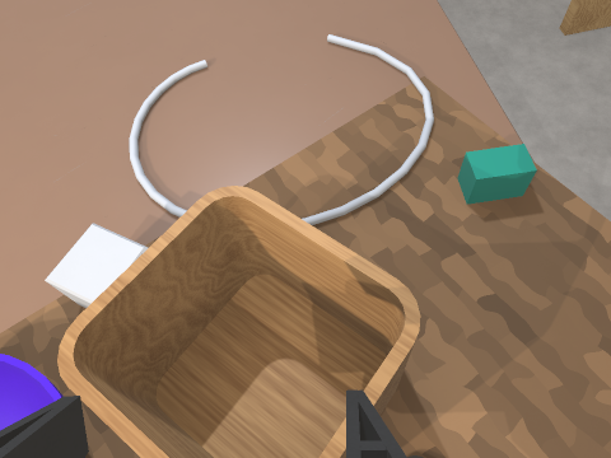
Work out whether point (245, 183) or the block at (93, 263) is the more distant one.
point (245, 183)

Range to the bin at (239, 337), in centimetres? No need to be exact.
26 centimetres

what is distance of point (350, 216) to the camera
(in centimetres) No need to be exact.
30 centimetres

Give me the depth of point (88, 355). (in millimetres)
188 millimetres

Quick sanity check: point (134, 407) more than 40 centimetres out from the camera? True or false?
false

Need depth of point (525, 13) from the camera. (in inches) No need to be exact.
56 inches

